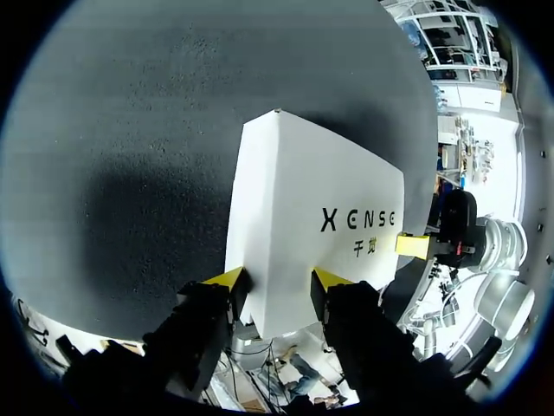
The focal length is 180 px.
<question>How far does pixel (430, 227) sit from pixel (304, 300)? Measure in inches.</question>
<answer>About 81.7 in apart.</answer>
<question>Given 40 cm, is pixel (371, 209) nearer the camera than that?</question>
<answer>Yes.</answer>
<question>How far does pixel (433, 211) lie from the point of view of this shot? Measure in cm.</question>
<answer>It's roughly 261.4 cm from the lens.</answer>
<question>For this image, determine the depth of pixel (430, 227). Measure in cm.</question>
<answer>143.2 cm.</answer>
